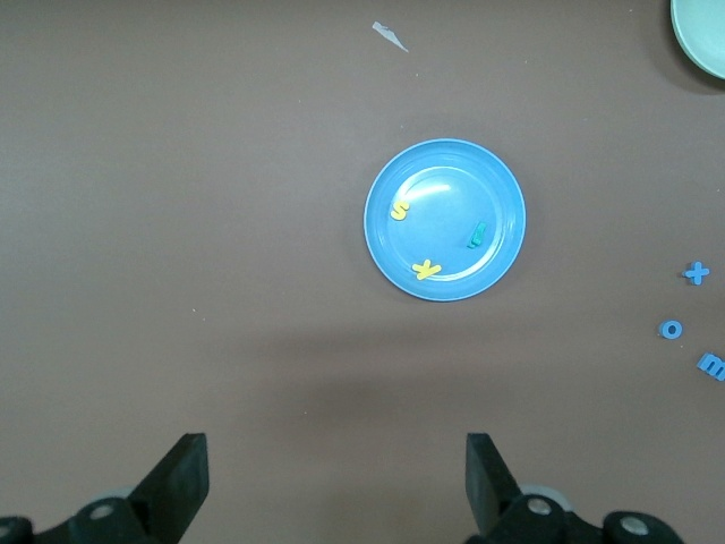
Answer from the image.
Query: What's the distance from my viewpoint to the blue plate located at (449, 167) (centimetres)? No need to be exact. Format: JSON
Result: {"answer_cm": 54}
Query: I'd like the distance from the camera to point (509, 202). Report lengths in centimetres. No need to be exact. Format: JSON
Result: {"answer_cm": 54}
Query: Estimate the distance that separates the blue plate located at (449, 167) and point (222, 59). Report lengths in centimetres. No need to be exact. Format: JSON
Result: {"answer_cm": 31}
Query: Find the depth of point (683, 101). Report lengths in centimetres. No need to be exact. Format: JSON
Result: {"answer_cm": 54}
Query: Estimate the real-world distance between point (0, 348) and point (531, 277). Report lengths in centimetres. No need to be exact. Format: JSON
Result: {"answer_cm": 71}
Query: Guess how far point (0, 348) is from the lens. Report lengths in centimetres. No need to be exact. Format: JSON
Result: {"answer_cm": 59}
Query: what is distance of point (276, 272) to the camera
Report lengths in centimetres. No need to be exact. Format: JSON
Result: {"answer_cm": 57}
